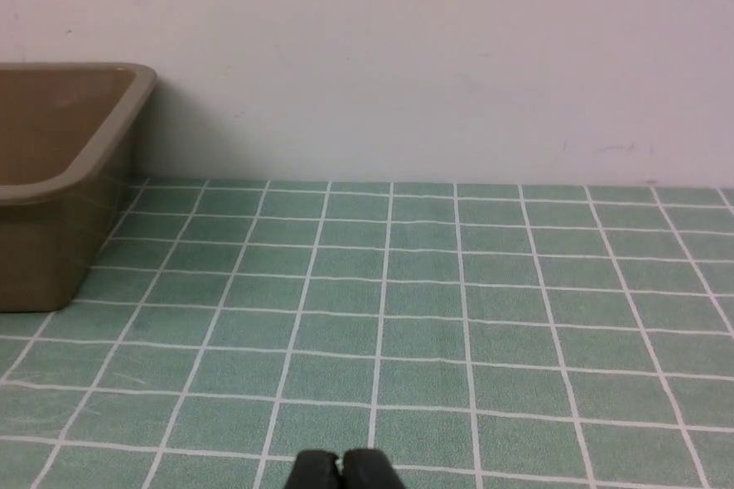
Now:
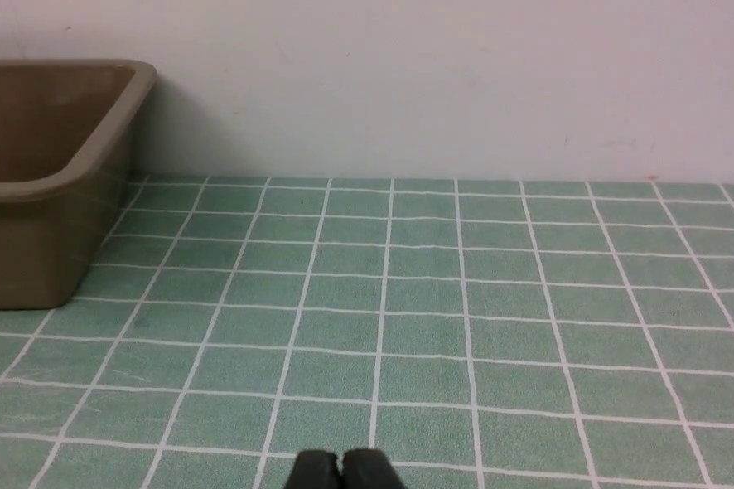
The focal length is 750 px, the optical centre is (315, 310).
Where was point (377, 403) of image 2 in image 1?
[376, 406]
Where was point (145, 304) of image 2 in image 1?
[145, 307]
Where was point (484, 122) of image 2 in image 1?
[483, 126]
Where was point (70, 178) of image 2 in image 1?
[71, 181]
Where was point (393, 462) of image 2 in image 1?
[393, 465]
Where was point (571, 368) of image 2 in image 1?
[569, 372]
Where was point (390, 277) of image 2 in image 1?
[389, 280]
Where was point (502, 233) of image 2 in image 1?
[501, 237]
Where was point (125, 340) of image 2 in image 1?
[125, 342]
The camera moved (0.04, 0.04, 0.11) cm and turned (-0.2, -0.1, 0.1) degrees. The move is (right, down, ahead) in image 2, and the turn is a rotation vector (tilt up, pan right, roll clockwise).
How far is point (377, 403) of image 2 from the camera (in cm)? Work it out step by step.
Match in image 1: (376, 406)
Lens distortion: small
Corrected for the turn = (376, 406) rotated by (0.2, 0.1, -0.1) degrees = (377, 403)
Parallax in x = 377 − 377 = 0 px, too small to triangulate
Depth by eye ≈ 37.7 cm
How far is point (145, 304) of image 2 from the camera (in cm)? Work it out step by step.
Match in image 1: (145, 307)
Lens distortion: small
Corrected for the turn = (145, 307) rotated by (0.2, 0.1, -0.1) degrees = (146, 305)
Parallax in x = 146 − 145 = 1 px, too small to triangulate
Depth by eye ≈ 45.4 cm
